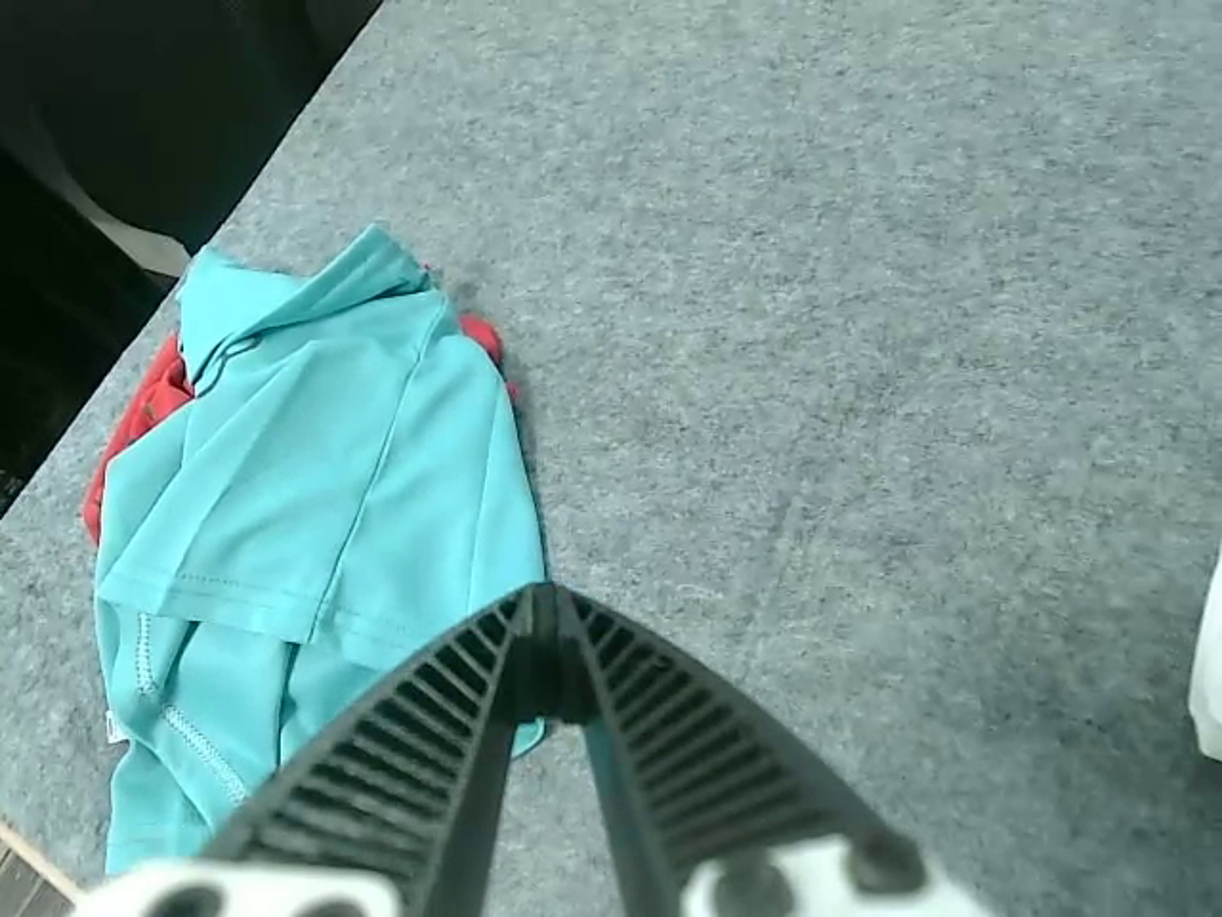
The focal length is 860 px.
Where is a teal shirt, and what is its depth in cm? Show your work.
Pixel: (306, 516)
Endpoints: (95, 559), (541, 531)
Apparent size = sqrt((541 - 95)^2 + (559 - 531)^2) = 447 px
Physical size ≈ 17.5 cm
Distance from the camera = focal length * physical size / apparent size = 860 * 17.5 / 447 = 33.7 cm
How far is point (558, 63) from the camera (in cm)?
48.5
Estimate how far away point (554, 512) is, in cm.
35.1
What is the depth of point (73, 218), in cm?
88.1
